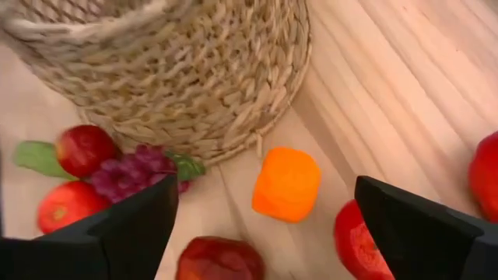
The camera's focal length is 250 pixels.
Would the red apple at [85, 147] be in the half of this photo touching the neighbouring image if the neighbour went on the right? no
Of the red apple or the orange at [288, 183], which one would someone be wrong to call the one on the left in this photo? the orange
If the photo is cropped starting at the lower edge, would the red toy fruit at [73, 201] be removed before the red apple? yes
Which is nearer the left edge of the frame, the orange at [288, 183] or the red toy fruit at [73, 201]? the red toy fruit
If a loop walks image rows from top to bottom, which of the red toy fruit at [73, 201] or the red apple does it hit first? the red apple
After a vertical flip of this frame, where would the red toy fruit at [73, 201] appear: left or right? left
